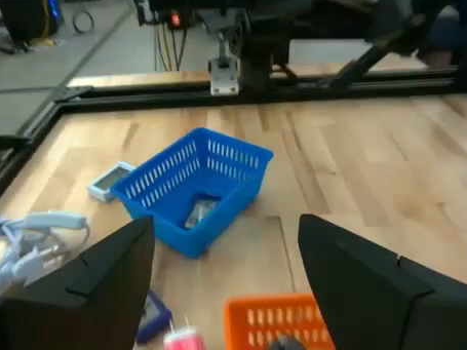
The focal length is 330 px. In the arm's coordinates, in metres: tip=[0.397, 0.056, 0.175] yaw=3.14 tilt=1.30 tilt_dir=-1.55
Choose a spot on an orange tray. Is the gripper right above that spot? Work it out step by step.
Orange tray: at (261, 317)
Going straight down, the gripper lands: below the image
Error right in the image ≈ 0.021 m
Error up in the image ≈ 0.055 m
Image right, in the arm's axes = (cos(yaw), sin(yaw)) = (cos(3.14), sin(3.14)) = (-1.000, 0.002)
Image up, in the arm's axes = (-sin(yaw), cos(yaw)) = (-0.002, -1.000)
Move = error right * image right + error up * image up = 0.021 * (-1.000, 0.002) + 0.055 * (-0.002, -1.000) = (-0.021, -0.055) m
Target = tip + move = (0.397, 0.056) + (-0.021, -0.055) = (0.376, 0.001) m
Length of the move = sqrt((-0.021)^2 + (-0.055)^2) = 0.059 m
Lined up (within 0.02 m)? 0.059 >= 0.02, so no
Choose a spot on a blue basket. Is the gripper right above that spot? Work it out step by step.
Blue basket: at (210, 165)
Going straight down, the gripper lands: below the image
Error right in the image ≈ -0.010 m
Error up in the image ≈ 0.286 m
Image right, in the arm's axes = (cos(yaw), sin(yaw)) = (cos(3.14), sin(3.14)) = (-1.000, 0.002)
Image up, in the arm's axes = (-sin(yaw), cos(yaw)) = (-0.002, -1.000)
Move = error right * image right + error up * image up = -0.010 * (-1.000, 0.002) + 0.286 * (-0.002, -1.000) = (0.009, -0.286) m
Target = tip + move = (0.397, 0.056) + (0.009, -0.286) = (0.406, -0.230) m
Length of the move = sqrt(0.009^2 + (-0.286)^2) = 0.286 m
Lined up (within 0.02 m)? 0.286 >= 0.02, so no
